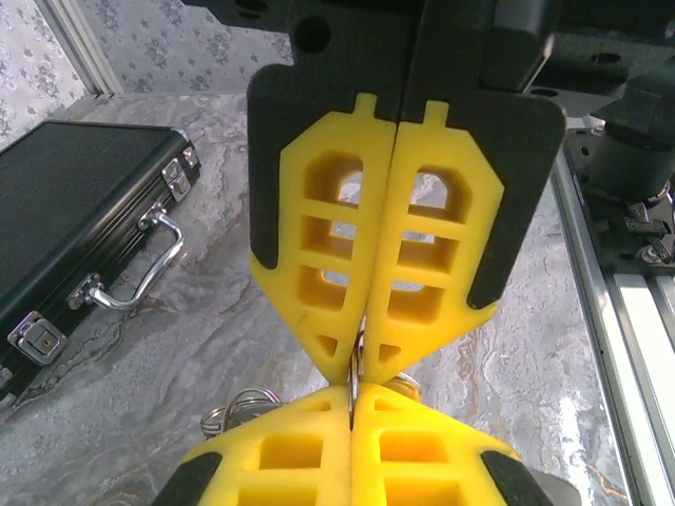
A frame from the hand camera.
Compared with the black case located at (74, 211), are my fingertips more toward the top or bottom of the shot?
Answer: bottom
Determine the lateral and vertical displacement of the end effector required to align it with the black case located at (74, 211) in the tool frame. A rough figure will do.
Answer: 24 centimetres left / 5 centimetres down
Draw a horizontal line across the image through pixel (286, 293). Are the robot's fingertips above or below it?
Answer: below
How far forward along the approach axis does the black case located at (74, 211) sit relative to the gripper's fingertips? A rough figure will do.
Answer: roughly 27 centimetres
